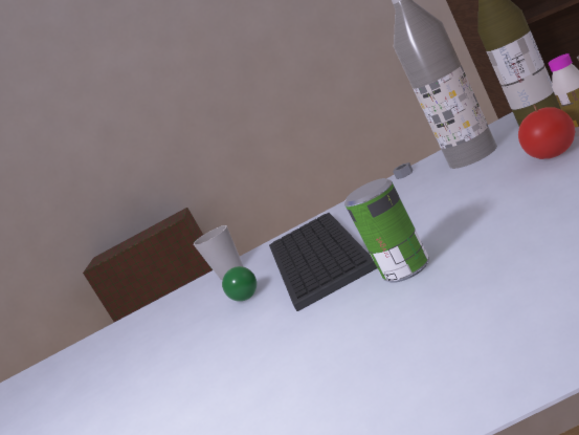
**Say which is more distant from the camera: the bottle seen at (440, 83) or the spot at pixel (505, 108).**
spot at pixel (505, 108)

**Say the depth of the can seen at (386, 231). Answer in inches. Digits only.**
34.4

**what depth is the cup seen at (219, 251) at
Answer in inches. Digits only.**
50.4

